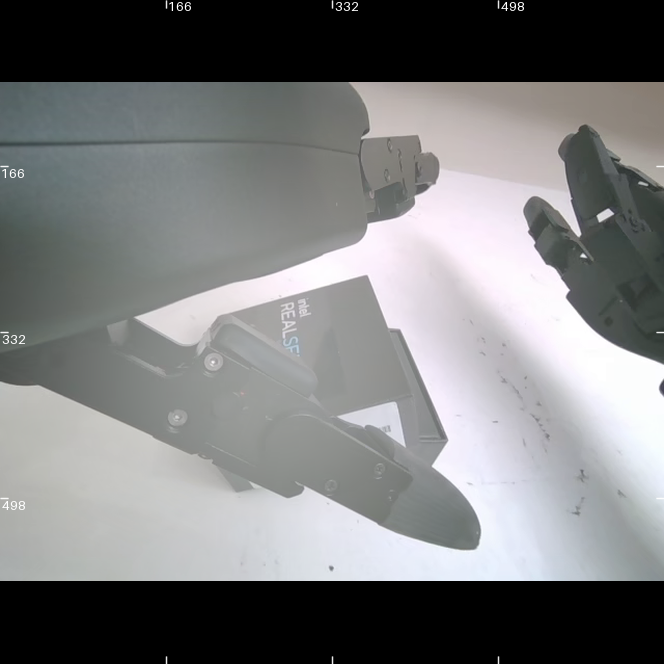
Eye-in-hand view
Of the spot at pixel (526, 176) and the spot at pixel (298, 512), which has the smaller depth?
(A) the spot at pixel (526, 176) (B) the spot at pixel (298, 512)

B

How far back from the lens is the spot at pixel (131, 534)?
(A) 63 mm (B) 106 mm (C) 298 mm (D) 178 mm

D

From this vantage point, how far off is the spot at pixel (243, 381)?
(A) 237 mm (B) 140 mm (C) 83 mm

C

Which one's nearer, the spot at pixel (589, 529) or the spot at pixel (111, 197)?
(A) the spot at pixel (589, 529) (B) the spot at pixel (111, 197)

B

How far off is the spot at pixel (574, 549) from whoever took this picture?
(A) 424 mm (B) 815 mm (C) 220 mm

C

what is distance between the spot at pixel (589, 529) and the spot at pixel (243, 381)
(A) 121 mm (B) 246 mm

B

